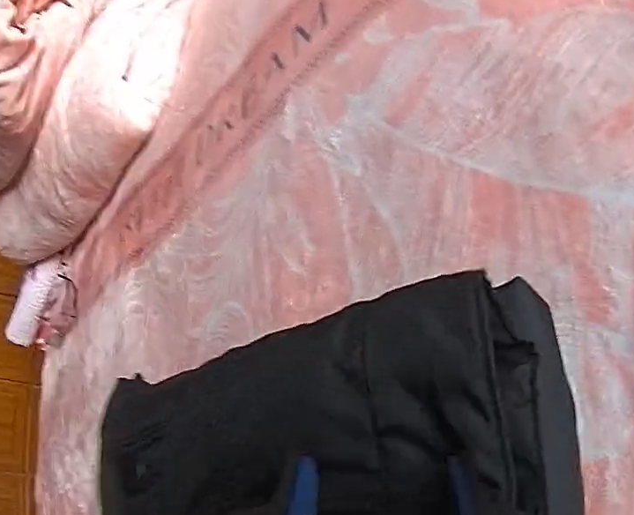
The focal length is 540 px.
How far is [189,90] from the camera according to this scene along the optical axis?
0.647 meters

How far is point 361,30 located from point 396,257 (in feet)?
0.515

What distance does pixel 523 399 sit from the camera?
0.368ft

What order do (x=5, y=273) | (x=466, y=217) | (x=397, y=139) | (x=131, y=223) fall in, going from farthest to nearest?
(x=5, y=273)
(x=131, y=223)
(x=397, y=139)
(x=466, y=217)

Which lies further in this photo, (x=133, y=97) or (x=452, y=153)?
(x=133, y=97)

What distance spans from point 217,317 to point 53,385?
72.0 centimetres

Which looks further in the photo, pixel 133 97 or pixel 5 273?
pixel 5 273

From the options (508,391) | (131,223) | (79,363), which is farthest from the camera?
(79,363)

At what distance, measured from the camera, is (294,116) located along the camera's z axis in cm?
34.7

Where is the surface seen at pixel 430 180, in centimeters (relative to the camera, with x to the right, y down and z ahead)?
(4.3, -3.1, 20.6)

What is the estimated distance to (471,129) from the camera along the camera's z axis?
0.635 feet

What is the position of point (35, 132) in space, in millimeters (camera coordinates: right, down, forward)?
(-432, -203, 740)

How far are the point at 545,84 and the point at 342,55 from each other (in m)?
0.161

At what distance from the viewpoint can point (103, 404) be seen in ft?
2.061

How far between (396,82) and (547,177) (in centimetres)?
10.9

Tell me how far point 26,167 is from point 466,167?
2.764 feet

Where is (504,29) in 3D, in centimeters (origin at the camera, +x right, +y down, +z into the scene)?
(7.1, -9.3, 19.3)

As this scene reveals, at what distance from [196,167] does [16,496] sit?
6.394 feet

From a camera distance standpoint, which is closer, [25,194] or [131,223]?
[131,223]

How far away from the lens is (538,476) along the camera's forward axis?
0.348ft

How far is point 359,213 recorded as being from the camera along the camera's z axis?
24.3cm

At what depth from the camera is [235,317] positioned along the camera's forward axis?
14.79 inches

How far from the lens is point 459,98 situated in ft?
0.669
